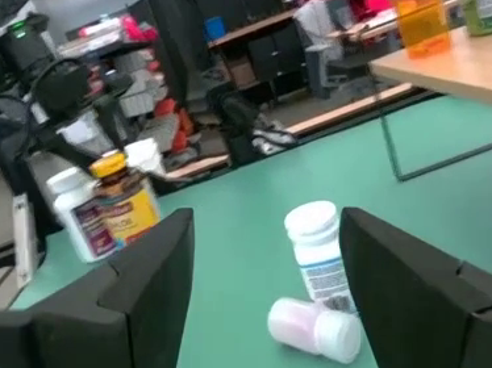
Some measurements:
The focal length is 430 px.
I'm about to grab the white cap @ (338, 331). How wide is it? Use inches.

1.3 inches

Give me the depth of the white bottle @ (75, 203). Use inches.

22.1 inches

What's the range from the camera to the white cap @ (338, 331)? Use inches.

11.2 inches

Say how far the white bottle @ (75, 203) is from the white cap @ (338, 331). Use inches.

15.5 inches

